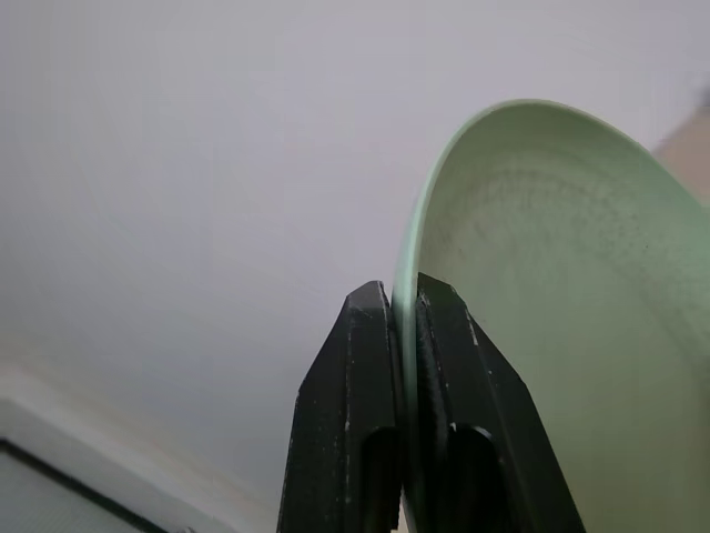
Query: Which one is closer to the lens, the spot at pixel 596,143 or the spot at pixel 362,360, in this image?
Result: spot at pixel 362,360
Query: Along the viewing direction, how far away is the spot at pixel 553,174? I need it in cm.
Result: 15.9
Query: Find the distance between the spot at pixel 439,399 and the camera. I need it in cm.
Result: 6.4
